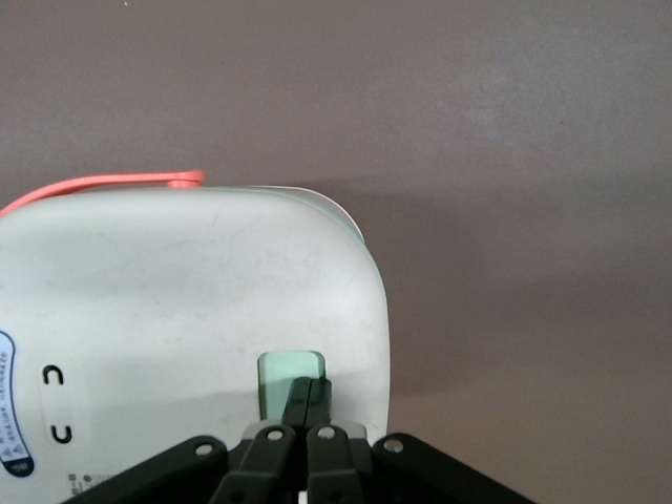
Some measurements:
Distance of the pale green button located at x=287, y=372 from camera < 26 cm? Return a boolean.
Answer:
true
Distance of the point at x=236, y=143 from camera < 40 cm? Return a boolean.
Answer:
true
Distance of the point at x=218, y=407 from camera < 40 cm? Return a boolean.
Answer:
true
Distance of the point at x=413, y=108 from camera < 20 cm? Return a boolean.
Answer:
false
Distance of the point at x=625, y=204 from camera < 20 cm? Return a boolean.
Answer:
false
